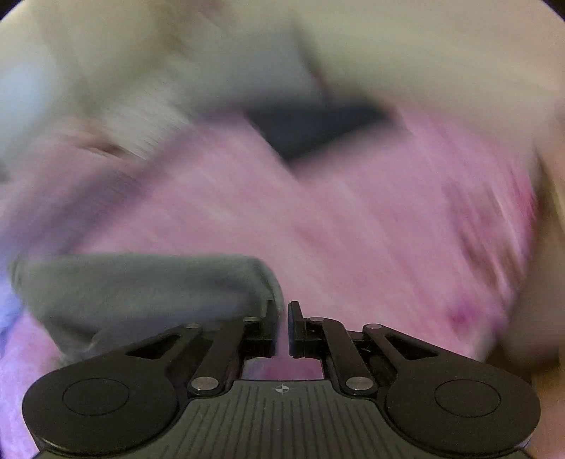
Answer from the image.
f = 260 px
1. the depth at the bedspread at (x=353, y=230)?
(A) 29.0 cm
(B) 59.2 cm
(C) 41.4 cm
C
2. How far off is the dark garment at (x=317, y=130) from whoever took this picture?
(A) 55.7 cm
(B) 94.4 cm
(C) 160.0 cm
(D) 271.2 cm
A
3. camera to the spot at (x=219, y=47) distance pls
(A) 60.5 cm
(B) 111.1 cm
A
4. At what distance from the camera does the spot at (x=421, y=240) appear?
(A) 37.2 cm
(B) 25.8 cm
A
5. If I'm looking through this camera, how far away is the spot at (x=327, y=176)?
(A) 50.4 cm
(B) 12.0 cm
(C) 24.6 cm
A
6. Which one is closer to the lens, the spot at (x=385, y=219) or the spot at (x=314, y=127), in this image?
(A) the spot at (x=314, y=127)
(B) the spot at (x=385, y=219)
B
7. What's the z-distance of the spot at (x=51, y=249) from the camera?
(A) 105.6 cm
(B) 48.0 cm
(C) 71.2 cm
B
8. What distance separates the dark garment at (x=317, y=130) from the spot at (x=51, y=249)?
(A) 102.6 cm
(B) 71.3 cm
B
